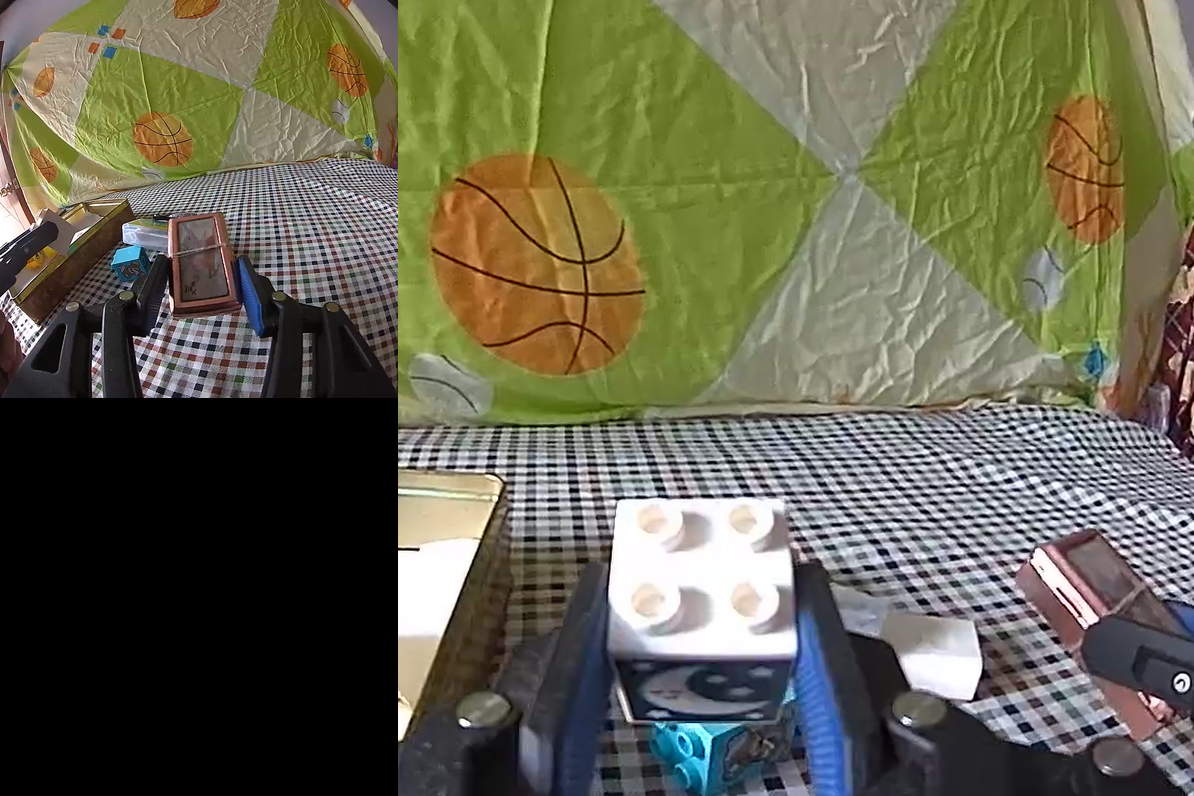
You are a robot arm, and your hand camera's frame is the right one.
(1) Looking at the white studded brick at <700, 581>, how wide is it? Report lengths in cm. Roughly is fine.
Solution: 3
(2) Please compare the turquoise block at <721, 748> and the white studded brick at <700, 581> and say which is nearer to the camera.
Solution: white studded brick
